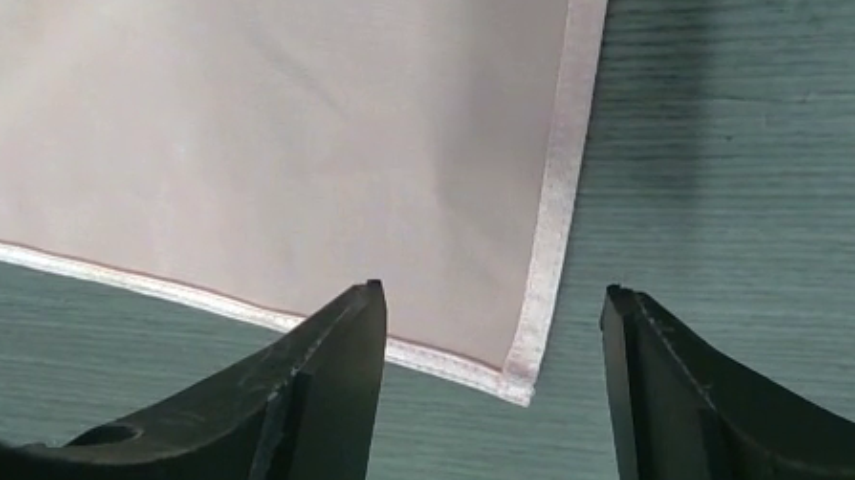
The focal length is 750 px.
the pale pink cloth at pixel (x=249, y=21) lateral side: left
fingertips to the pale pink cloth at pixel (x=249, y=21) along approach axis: 71mm
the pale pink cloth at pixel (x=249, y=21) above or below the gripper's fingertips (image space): above
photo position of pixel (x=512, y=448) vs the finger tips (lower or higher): lower
